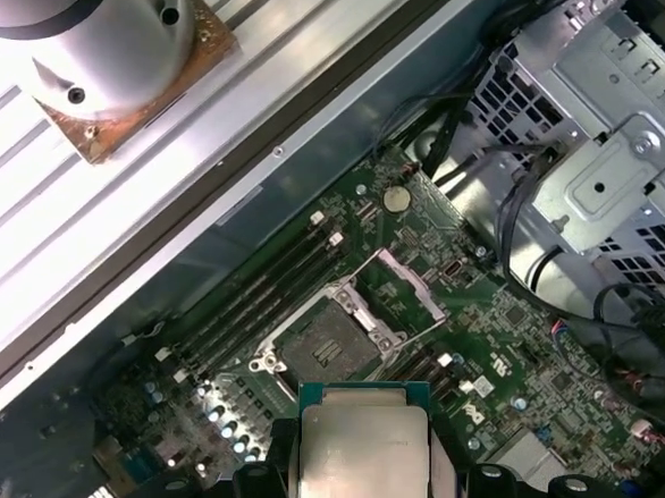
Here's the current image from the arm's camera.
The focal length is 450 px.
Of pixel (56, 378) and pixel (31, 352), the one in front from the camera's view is pixel (31, 352).
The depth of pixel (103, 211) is 36.5 cm.
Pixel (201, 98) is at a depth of 37.3 cm.
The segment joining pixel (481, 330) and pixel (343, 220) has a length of 13.1 cm.
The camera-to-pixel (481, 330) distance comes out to 32.9 cm.
